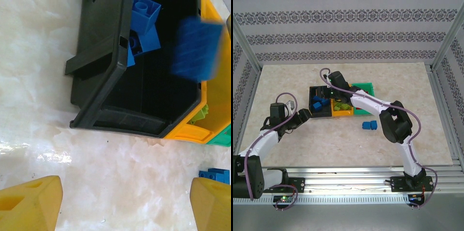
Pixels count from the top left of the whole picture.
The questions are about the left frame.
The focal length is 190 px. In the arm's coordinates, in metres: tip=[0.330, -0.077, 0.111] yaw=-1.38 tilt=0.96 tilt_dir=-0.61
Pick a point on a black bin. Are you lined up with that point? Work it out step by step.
Black bin: pixel (113, 115)
Spot straight below the gripper: (44, 168)
Error right in the image: about 0.040 m
Error up in the image: about 0.045 m
Image right, in the arm's axes = (cos(yaw), sin(yaw)) = (cos(-1.38), sin(-1.38)) = (0.190, -0.982)
Image up, in the arm's axes = (-sin(yaw), cos(yaw)) = (0.982, 0.190)
Move = error right * image right + error up * image up = 0.040 * (0.190, -0.982) + 0.045 * (0.982, 0.190) = (0.052, -0.031) m
New position = tip + move = (0.330, -0.077) + (0.052, -0.031) = (0.382, -0.108) m
Length of the move = sqrt(0.052^2 + (-0.031)^2) = 0.061 m
Lined up (within 0.02 m)? 0.061 >= 0.02, so no
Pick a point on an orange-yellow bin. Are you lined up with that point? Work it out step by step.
Orange-yellow bin: pixel (217, 96)
Spot straight below the gripper: (44, 168)
Error right in the image: about 0.241 m
Error up in the image: about 0.098 m
Image right, in the arm's axes = (cos(yaw), sin(yaw)) = (cos(-1.38), sin(-1.38)) = (0.190, -0.982)
Image up, in the arm's axes = (-sin(yaw), cos(yaw)) = (0.982, 0.190)
Move = error right * image right + error up * image up = 0.241 * (0.190, -0.982) + 0.098 * (0.982, 0.190) = (0.142, -0.218) m
New position = tip + move = (0.330, -0.077) + (0.142, -0.218) = (0.472, -0.295) m
Length of the move = sqrt(0.142^2 + (-0.218)^2) = 0.260 m
Lined up (within 0.02 m)? 0.260 >= 0.02, so no
